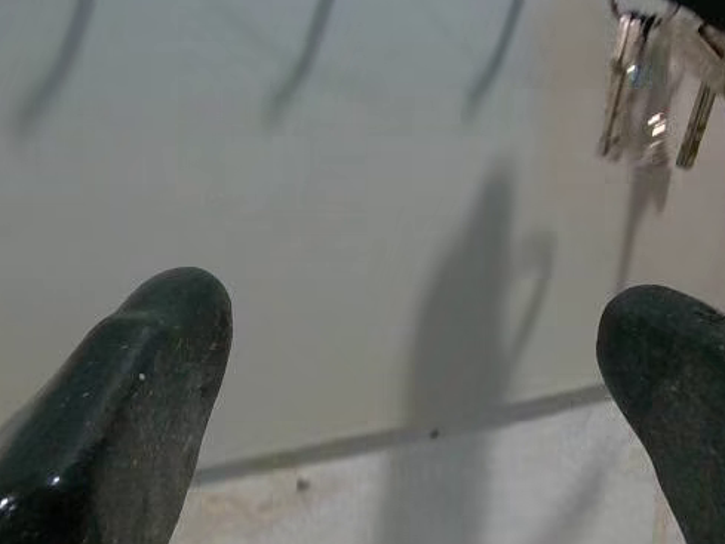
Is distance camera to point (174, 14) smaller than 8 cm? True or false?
False.
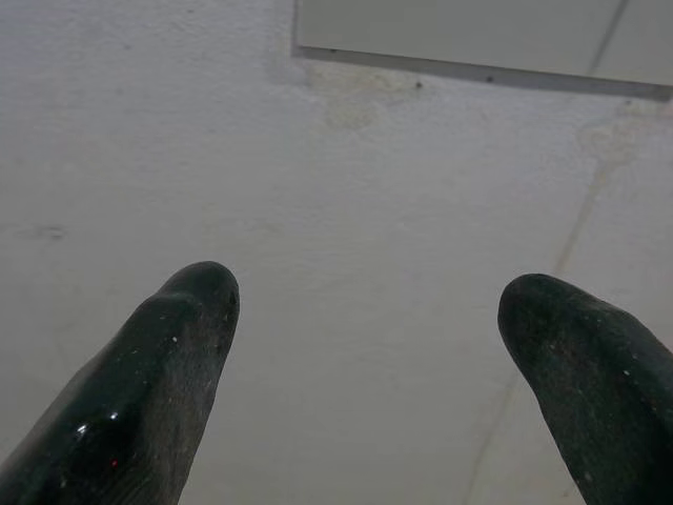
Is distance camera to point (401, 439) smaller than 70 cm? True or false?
True.
